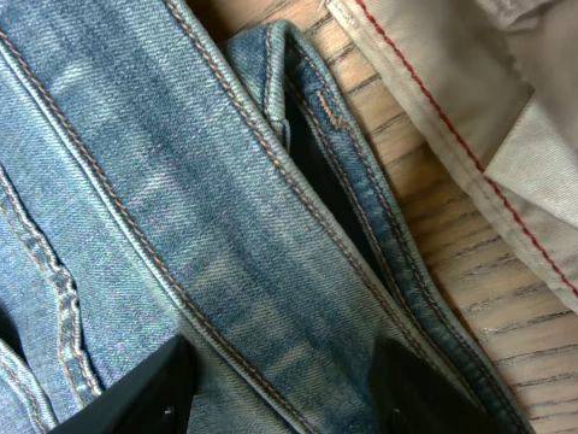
est. distance the spot at pixel <373, 140> to the spot at pixel <419, 264> (cm): 3.5
the spot at pixel <453, 280> / the spot at pixel <342, 186> distance (cm): 4.0
range to the spot at pixel <464, 379> (cm): 10.8
distance from the spot at pixel <464, 379> to the spot at pixel <225, 99> (cm): 9.8
